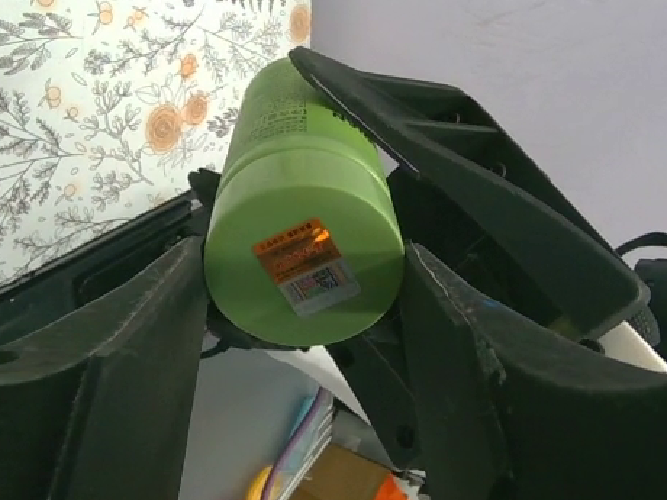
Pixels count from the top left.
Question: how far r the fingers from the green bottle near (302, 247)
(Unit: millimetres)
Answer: Roughly 15 mm.

